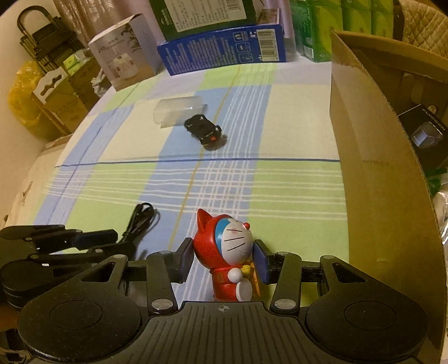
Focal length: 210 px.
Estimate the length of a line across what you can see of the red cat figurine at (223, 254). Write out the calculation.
Real size ≈ 3.4 cm
Opposite edges: (195, 254), (249, 255)
Apparent size = √((249 - 195)² + (255 - 254)²) = 54 px
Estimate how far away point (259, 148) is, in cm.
25.3
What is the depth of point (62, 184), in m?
0.337
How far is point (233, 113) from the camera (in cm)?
30.1
